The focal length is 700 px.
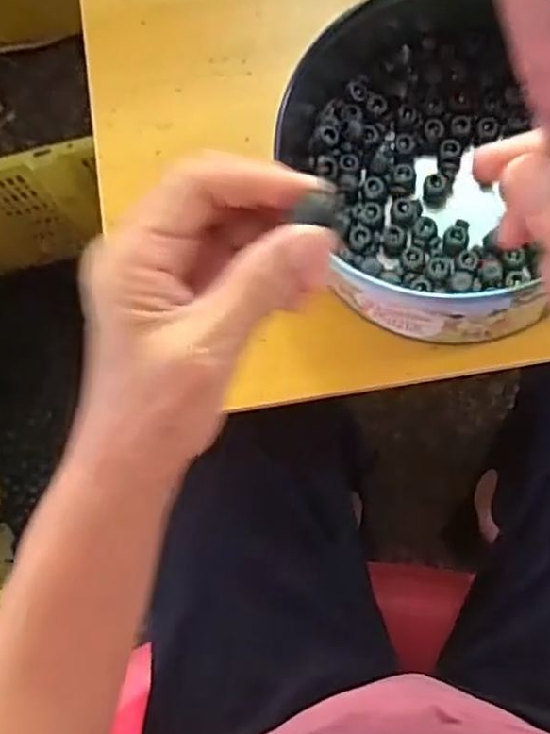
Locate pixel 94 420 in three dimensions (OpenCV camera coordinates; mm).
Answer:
(-67, 21, 281)

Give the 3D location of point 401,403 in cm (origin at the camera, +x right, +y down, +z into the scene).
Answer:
(17.1, 5.0, 91.0)

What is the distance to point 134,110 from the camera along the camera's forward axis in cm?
47.7

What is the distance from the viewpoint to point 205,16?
482 mm

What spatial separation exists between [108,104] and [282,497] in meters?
0.286

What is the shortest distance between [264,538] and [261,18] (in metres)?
0.348

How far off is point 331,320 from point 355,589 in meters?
0.228

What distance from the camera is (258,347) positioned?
417 mm

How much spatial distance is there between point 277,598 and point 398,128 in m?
0.328

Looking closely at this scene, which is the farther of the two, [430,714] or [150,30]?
[150,30]

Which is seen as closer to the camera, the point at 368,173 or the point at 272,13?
the point at 368,173

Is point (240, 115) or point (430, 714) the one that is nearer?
point (430, 714)

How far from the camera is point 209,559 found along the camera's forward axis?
47.5 cm

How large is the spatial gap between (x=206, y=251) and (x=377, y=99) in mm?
206

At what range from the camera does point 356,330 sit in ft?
1.378

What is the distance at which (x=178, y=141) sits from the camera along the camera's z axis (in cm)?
46.4

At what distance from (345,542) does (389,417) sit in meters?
0.398

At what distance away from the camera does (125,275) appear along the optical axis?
0.843ft

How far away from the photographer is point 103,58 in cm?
48.7

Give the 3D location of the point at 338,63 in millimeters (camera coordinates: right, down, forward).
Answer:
(41, -183, 435)

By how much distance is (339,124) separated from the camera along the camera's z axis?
0.426 m
